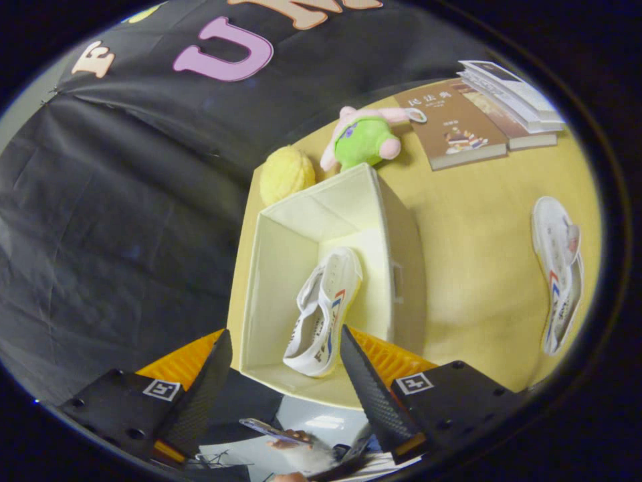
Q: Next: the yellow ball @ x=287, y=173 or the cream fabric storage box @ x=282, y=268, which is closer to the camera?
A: The cream fabric storage box
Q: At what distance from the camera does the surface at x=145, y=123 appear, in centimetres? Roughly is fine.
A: 57 centimetres
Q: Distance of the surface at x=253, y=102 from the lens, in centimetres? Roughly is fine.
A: 63 centimetres
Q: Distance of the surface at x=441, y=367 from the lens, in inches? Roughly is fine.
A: 3 inches
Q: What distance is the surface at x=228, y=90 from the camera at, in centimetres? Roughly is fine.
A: 56 centimetres
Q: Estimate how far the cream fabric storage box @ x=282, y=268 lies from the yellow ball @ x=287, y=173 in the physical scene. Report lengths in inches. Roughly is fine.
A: 11 inches
